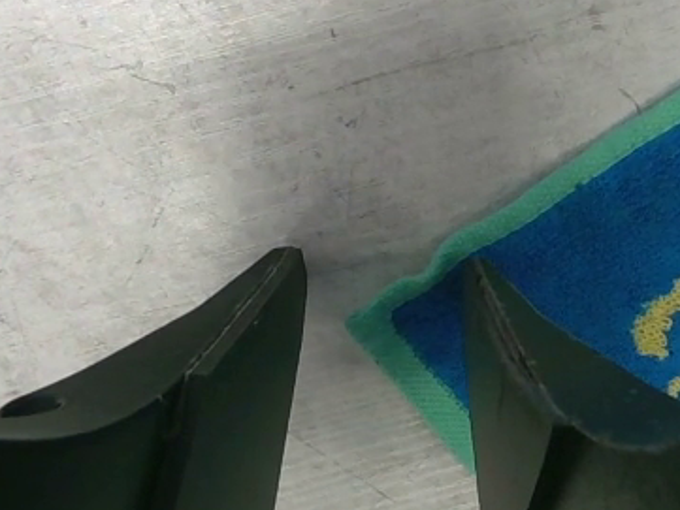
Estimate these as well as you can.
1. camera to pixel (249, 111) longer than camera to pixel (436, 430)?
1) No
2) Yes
1
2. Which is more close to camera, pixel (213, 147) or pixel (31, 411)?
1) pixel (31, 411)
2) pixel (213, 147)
1
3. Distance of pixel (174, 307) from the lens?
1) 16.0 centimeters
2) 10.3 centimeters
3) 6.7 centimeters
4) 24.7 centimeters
1
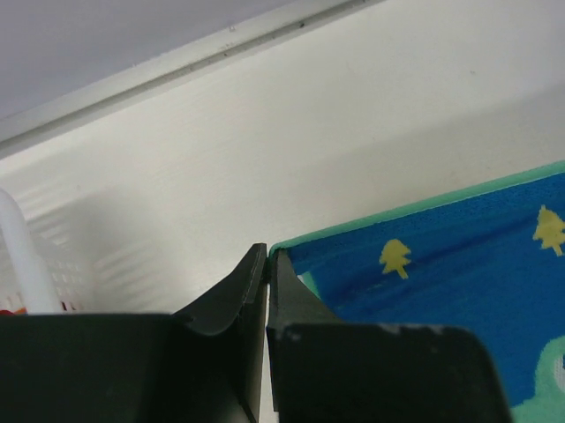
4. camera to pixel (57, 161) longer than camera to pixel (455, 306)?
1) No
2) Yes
2
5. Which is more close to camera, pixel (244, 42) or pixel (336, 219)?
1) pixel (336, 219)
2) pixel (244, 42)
1
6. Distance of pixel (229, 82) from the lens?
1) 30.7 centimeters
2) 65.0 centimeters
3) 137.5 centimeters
1
